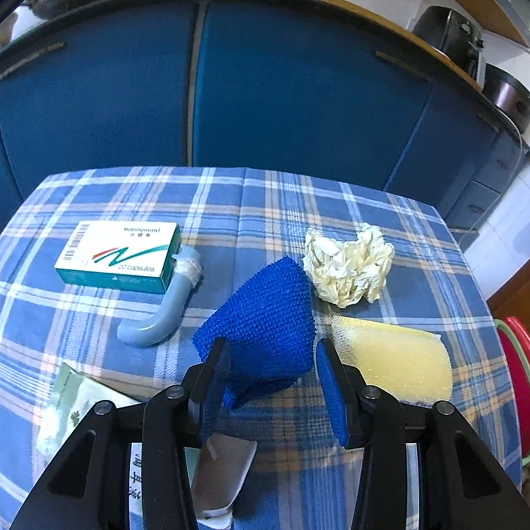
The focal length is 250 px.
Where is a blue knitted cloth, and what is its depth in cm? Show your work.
Position in the image: (266, 319)
Opposite edges: (239, 288), (289, 386)
Size in pixels = √((289 - 239)² + (386 - 288)²) = 110 px
Actual size ≈ 5.9 cm
Depth = focal length × actual size / size in pixels = 250 × 5.9 / 110 = 13.4 cm
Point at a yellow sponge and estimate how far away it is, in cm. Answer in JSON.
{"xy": [405, 361], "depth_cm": 13.4}
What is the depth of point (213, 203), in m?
0.218
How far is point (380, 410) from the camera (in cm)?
6.7
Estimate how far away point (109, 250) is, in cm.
14.4
